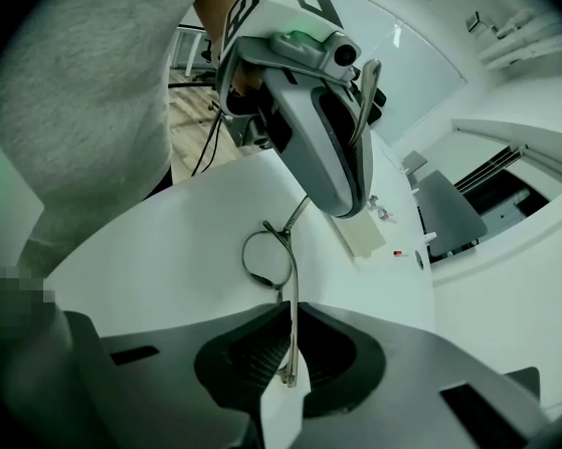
Which of these is closer to the viewer: the spot at pixel [235, 127] or the spot at pixel [269, 150]?
(A) the spot at pixel [269, 150] (B) the spot at pixel [235, 127]
(B)
Hey, which is nearer the camera, the spot at pixel [290, 273] or the spot at pixel [203, 293]?
(A) the spot at pixel [203, 293] (B) the spot at pixel [290, 273]
(A)
Which is at a greater distance from the camera, the spot at pixel [323, 313] or the spot at pixel [232, 199]?
(A) the spot at pixel [232, 199] (B) the spot at pixel [323, 313]
(A)
Give me the depth of the spot at pixel [162, 250].
(A) 0.11 m (B) 0.20 m
(A)
Give the 3D distance separating the spot at pixel [269, 150] and the spot at pixel [162, 250].
(A) 0.10 m (B) 0.21 m
(B)
